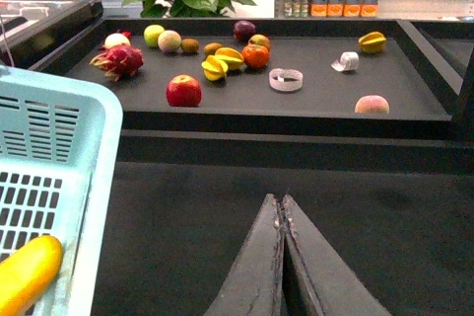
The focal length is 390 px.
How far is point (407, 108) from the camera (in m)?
1.028
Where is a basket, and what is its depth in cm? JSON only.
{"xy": [9, 131], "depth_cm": 45.8}
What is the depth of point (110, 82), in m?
1.201
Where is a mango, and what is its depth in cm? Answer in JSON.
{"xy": [12, 283], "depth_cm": 41.8}
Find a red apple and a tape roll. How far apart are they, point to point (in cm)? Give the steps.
Red apple: at (184, 89), depth: about 102.5 cm
Tape roll: at (286, 78), depth: about 117.1 cm
Difference in the image plane: about 28.6 cm
Depth difference = 117.1 - 102.5 = 14.6 cm
Distance = sqrt(difference in the image plane^2 + depth difference^2) = sqrt(28.6^2 + 14.6^2) = 32.1 cm
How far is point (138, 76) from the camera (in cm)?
122.9
